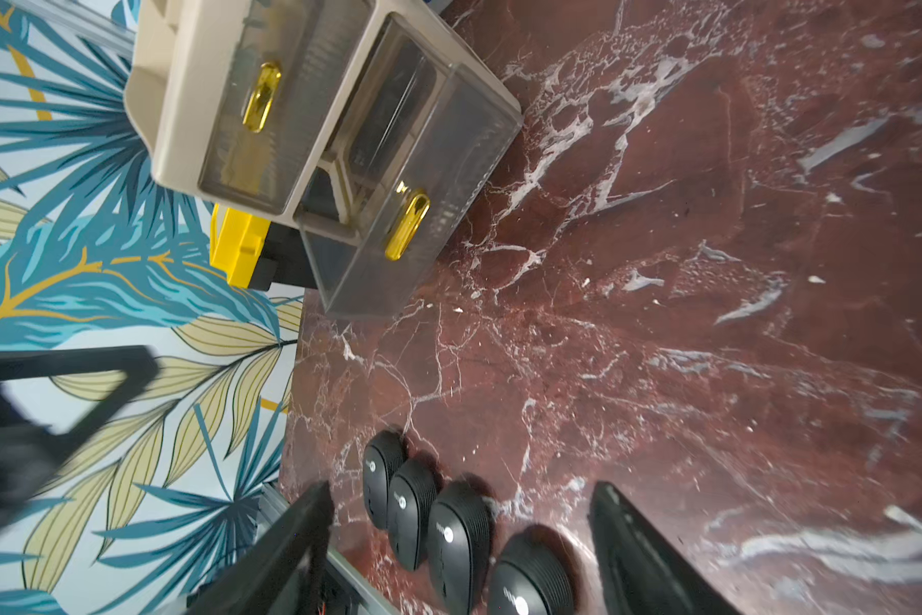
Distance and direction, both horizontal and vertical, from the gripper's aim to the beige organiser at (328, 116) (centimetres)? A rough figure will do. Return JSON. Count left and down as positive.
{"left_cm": 11, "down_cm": -9}
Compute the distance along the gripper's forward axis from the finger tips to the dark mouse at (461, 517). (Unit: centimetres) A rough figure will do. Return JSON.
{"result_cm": 12}
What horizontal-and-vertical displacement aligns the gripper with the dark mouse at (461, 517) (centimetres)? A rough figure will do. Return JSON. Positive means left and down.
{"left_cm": 0, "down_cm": 19}
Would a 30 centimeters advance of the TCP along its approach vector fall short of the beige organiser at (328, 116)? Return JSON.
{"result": false}
